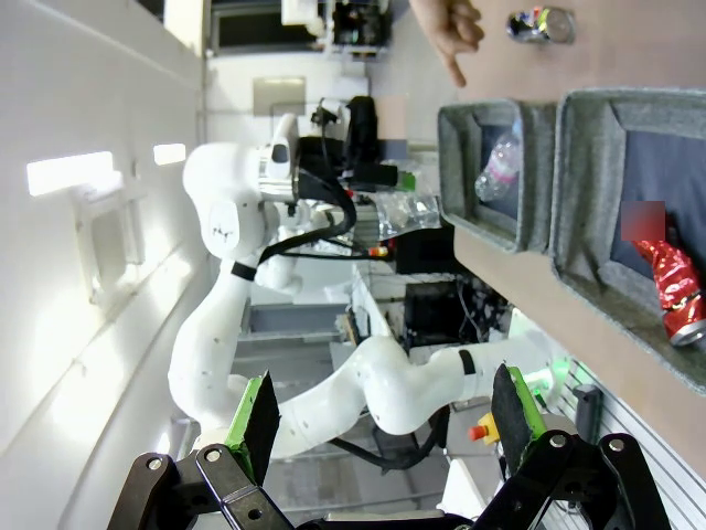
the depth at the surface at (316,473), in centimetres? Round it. 322
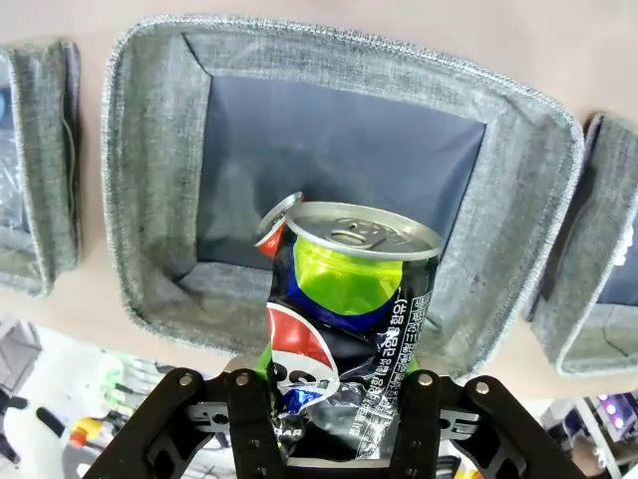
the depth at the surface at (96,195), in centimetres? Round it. 28
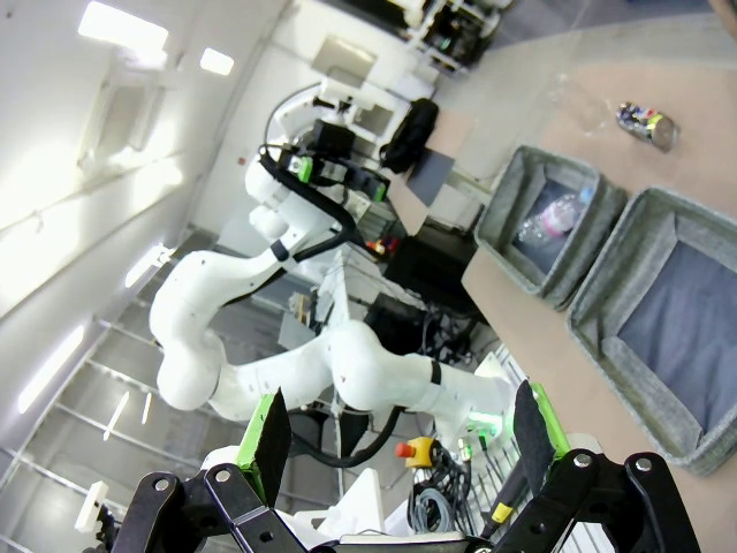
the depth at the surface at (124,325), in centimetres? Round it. 359
